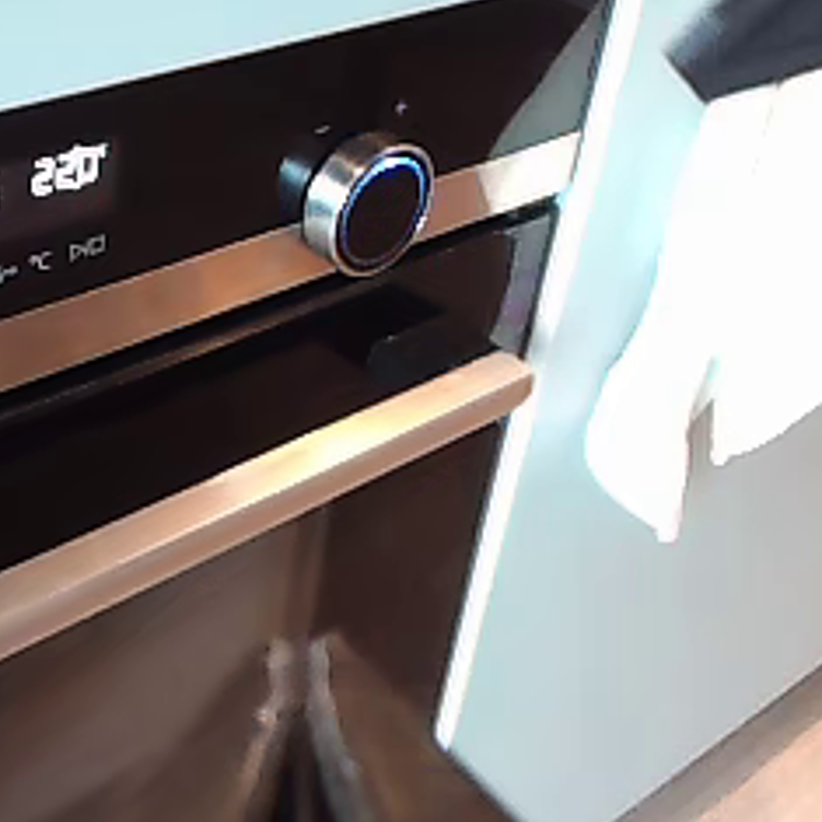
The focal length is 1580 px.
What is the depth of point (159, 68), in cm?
45.5
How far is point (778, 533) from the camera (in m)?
1.009
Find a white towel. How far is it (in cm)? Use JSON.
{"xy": [750, 288], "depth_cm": 69.0}
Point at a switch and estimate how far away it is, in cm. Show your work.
Location: (365, 201)
Edges: (348, 274), (358, 135)
Span in the image = √((358 - 348)² + (274 - 135)²) = 139 px
Real span ≈ 5.0 cm
Distance = focal length · real span / span in the image = 1580 · 5.0 / 139 = 56.8 cm
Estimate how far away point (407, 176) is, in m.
0.544
